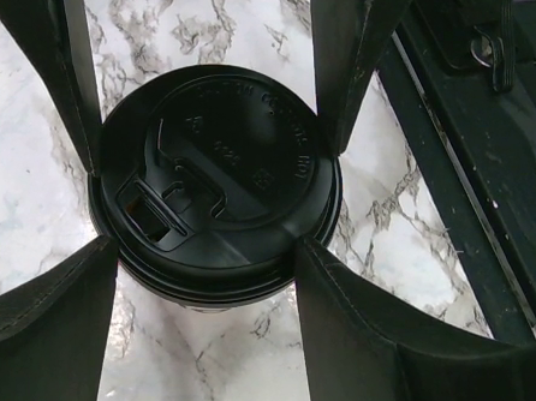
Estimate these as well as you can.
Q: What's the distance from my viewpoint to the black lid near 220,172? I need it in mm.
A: 153 mm
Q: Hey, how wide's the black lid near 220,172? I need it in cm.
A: 8.1 cm
